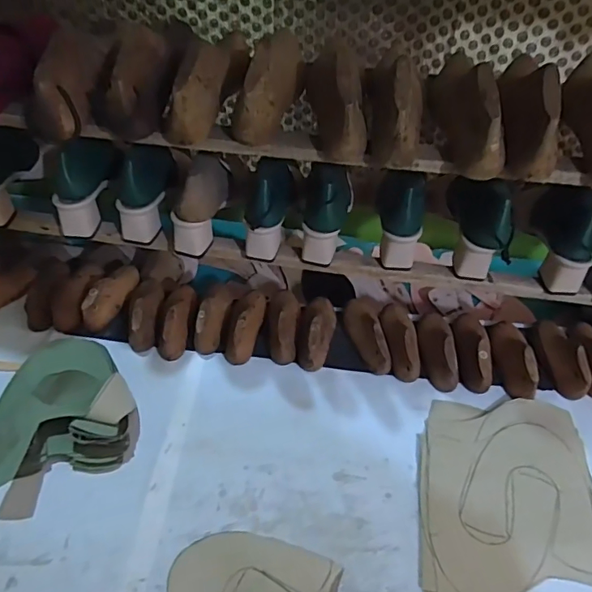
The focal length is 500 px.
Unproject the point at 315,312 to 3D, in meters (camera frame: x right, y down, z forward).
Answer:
(0.029, 0.025, 0.753)

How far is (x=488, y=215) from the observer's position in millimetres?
683

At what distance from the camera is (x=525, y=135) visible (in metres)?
0.54

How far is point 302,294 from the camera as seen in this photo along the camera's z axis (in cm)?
102.5

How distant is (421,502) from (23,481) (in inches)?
19.60

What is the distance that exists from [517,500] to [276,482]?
0.30 meters

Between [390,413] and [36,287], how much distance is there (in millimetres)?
556

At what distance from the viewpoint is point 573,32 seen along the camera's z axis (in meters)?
0.78

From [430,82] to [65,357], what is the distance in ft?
2.09

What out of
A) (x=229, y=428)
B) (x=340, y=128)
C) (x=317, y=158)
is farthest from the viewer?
(x=229, y=428)

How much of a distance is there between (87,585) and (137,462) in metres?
0.14

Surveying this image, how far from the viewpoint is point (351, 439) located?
669 millimetres

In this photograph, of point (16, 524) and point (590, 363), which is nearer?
point (16, 524)

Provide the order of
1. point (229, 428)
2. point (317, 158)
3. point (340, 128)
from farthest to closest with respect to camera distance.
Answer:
point (229, 428) → point (317, 158) → point (340, 128)

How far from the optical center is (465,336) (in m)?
0.74

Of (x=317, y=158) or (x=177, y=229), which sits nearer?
(x=317, y=158)

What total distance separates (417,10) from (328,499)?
2.423 feet

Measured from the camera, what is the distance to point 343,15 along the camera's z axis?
2.647ft

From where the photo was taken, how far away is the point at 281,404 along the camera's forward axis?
2.310 ft

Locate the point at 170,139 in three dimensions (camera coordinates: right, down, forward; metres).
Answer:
(-0.152, -0.190, 0.604)

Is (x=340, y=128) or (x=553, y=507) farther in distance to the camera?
(x=553, y=507)

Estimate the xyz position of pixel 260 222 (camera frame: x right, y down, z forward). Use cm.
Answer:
(-4.9, -10.2, 69.1)

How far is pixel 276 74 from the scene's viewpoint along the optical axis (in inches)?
23.57
